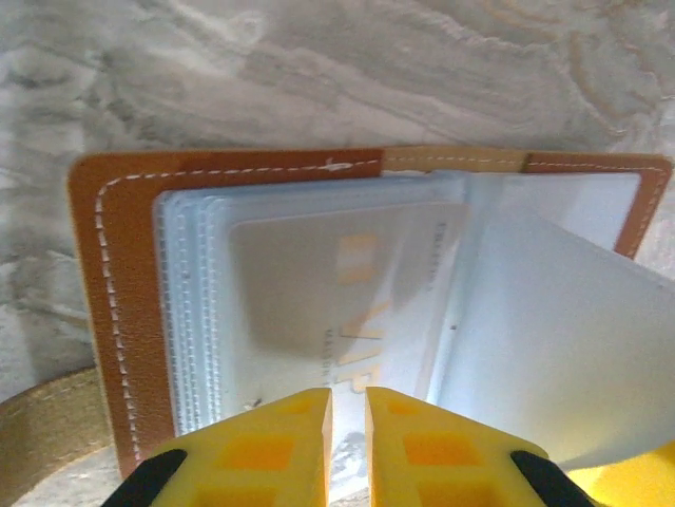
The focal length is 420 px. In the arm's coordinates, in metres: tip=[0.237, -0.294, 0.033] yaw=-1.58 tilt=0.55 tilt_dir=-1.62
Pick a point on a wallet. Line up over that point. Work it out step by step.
Wallet: pixel (462, 279)
Going straight down, the gripper lands at: (331, 388)
Gap right in the image ≈ 0.039 m
Gap up in the image ≈ 0.018 m
Image right, in the arm's axes = (cos(yaw), sin(yaw)) = (cos(-1.58), sin(-1.58)) = (-0.009, -1.000)
Image up, in the arm's axes = (-sin(yaw), cos(yaw)) = (1.000, -0.009)
Move = gap right · image right + gap up · image up = 0.039 · (-0.009, -1.000) + 0.018 · (1.000, -0.009) = (0.018, -0.039) m
New position = tip + move = (0.237, -0.294) + (0.018, -0.039) = (0.255, -0.333) m
Length of the move = √(0.018² + (-0.039)²) = 0.043 m
Lined up before moving (within 0.02 m)? 0.043 ≥ 0.02, so no
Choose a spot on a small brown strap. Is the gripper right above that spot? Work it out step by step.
Small brown strap: pixel (53, 423)
Going straight down, the gripper lands at: (331, 388)
Gap right in the image ≈ -0.054 m
Gap up in the image ≈ 0.011 m, ignoring height (the point only appears below the landing spot because of the viewpoint)
Image right, in the arm's axes = (cos(yaw), sin(yaw)) = (cos(-1.58), sin(-1.58)) = (-0.009, -1.000)
Image up, in the arm's axes = (-sin(yaw), cos(yaw)) = (1.000, -0.009)
Move = gap right · image right + gap up · image up = -0.054 · (-0.009, -1.000) + 0.011 · (1.000, -0.009) = (0.011, 0.054) m
New position = tip + move = (0.237, -0.294) + (0.011, 0.054) = (0.248, -0.240) m
Length of the move = √(0.011² + 0.054²) = 0.055 m
Lined up (within 0.02 m)? 0.055 ≥ 0.02, so no
